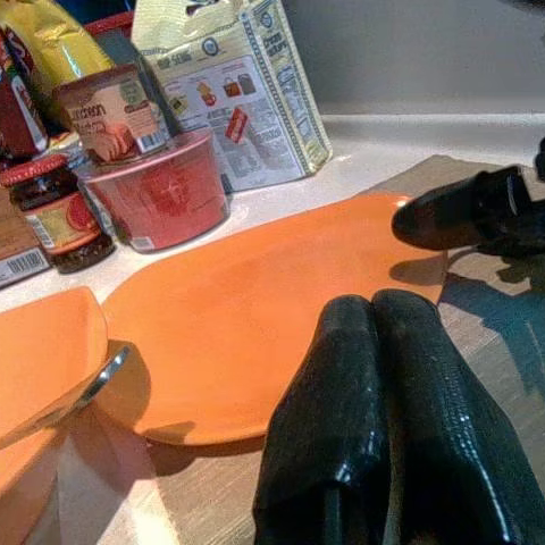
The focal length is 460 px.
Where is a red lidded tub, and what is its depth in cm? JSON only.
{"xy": [157, 186], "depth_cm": 39.1}
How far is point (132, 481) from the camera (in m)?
0.180
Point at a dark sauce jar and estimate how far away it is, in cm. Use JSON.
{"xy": [53, 217], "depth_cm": 41.1}
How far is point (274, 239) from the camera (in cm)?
35.7
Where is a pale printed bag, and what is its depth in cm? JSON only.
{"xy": [236, 85], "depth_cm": 44.0}
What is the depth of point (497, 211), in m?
0.194
